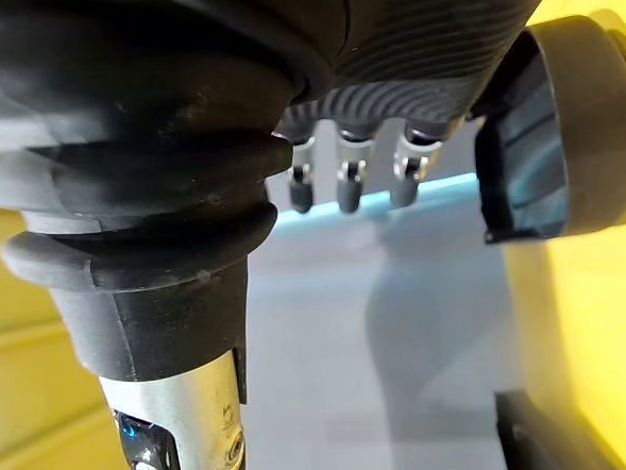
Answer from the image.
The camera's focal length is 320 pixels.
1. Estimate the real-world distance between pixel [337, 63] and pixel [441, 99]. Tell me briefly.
Close to 0.036 metres.
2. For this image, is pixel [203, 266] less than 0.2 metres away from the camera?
Yes
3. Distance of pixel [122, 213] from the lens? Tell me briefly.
0.055 metres from the camera.
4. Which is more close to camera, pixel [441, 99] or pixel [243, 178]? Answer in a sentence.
The nearer one is pixel [243, 178].
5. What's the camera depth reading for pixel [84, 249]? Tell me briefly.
0.058 metres.
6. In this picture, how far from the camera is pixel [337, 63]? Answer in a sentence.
The camera is 0.073 metres from pixel [337, 63].
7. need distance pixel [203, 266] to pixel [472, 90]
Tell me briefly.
approx 0.084 metres
